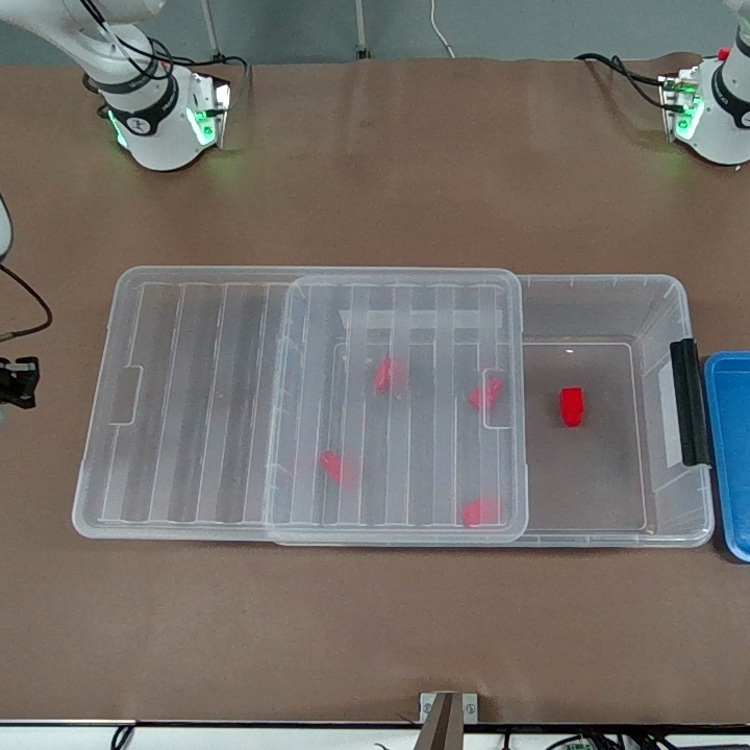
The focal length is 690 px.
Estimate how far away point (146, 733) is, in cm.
97.2
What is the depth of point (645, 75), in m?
1.352
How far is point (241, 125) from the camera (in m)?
1.339
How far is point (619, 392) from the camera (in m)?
1.133
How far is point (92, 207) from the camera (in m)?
1.278
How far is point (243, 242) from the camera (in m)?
1.248
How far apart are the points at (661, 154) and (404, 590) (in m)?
0.920
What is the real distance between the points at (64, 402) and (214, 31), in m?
1.833
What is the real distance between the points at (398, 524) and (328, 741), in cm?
35.3
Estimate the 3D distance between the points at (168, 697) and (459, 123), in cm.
109.0
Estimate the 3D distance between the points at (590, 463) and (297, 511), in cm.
47.1
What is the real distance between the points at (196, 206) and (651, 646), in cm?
107.6
